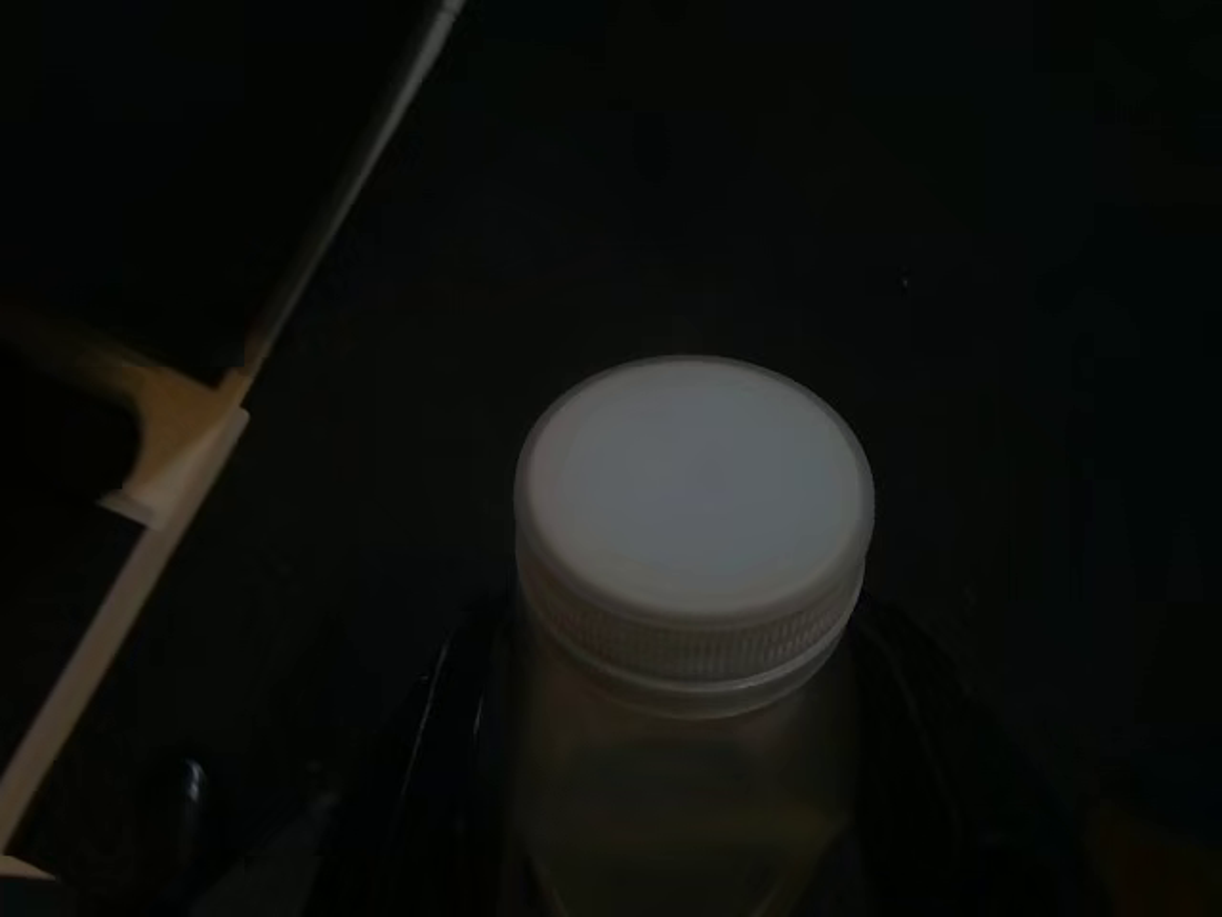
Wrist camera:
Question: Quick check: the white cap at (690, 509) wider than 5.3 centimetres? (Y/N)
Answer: N

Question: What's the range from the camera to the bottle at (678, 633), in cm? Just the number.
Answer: 6.3

